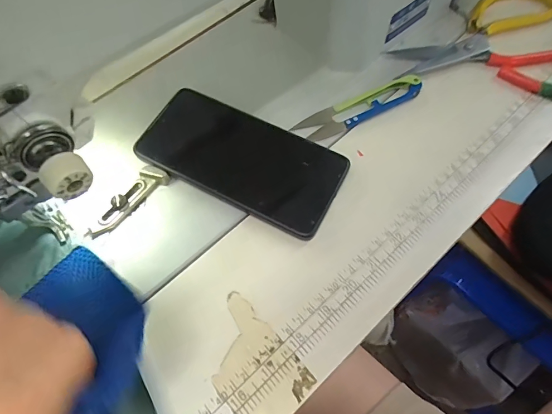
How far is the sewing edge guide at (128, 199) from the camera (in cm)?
30.1
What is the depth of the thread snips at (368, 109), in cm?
33.0
